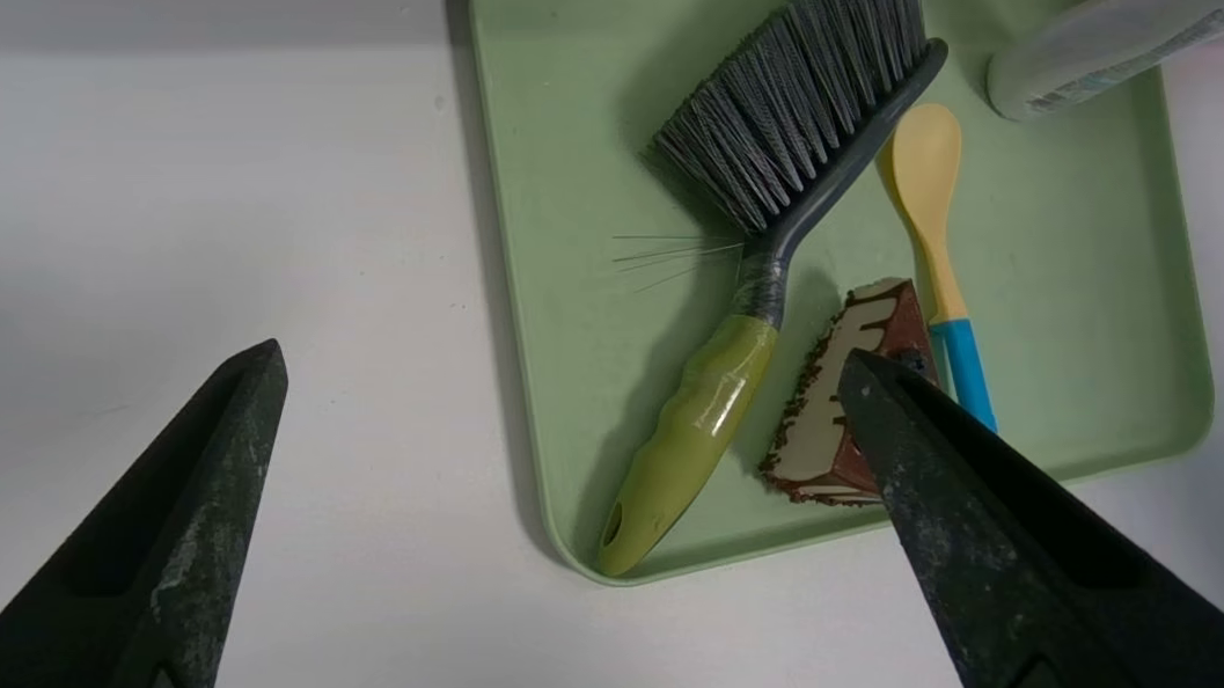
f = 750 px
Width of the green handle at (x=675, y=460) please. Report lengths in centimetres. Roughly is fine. 3 centimeters.
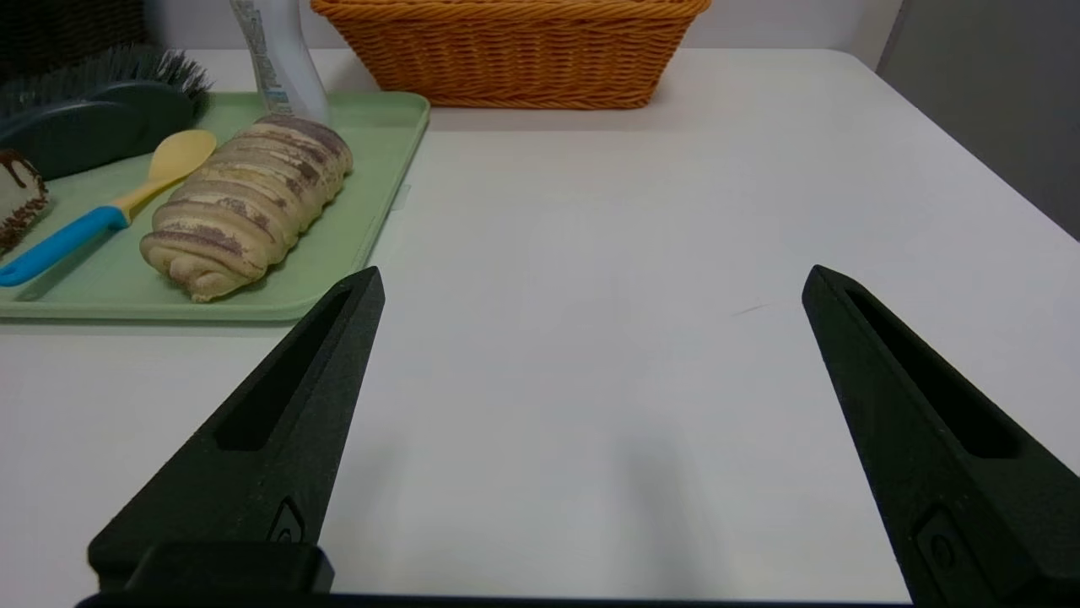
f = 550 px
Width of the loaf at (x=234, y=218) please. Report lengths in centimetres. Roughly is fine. 6 centimeters.
